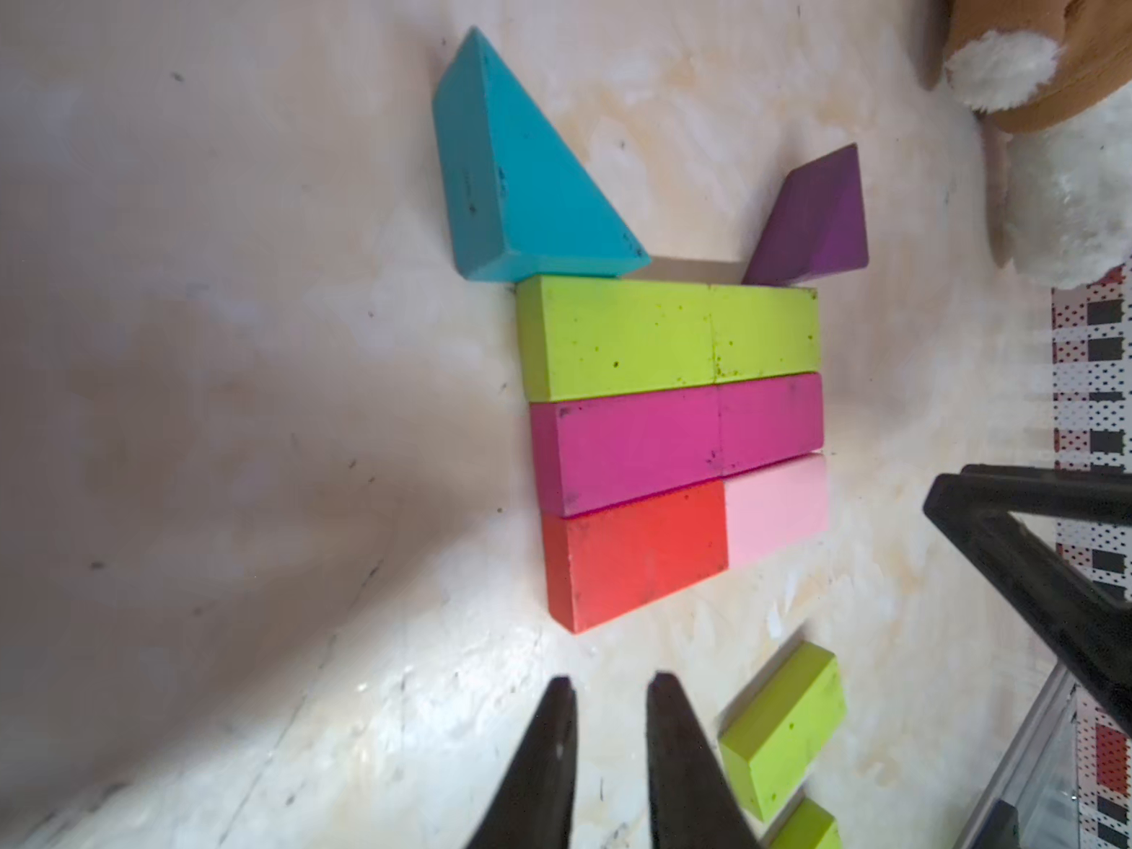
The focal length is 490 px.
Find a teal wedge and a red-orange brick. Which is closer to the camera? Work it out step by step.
Teal wedge: pixel (508, 172), depth ≈ 9.7 cm
Red-orange brick: pixel (636, 555), depth ≈ 13.9 cm
Comparison: 9.7 < 13.9
Closer to the camera: teal wedge
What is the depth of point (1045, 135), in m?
0.281
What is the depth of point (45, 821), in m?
0.084
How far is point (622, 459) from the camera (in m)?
0.135
